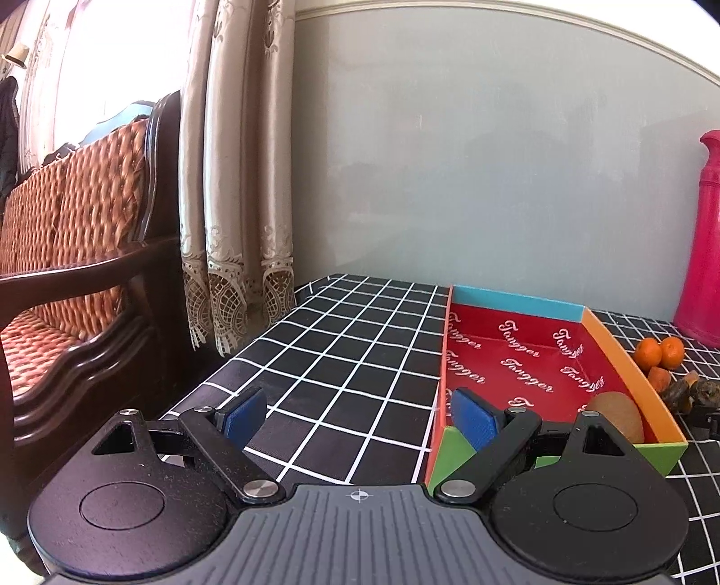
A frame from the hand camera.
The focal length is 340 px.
is the box at (x=639, y=383) behind pixel (x=289, y=245) depth-wise

No.

Depth order question: does the wooden sofa at (x=81, y=252) come after the kiwi at (x=619, y=414) going away from the camera?

Yes.

I wonder if pixel (x=326, y=560) is further away from the camera than pixel (x=85, y=312).

No.

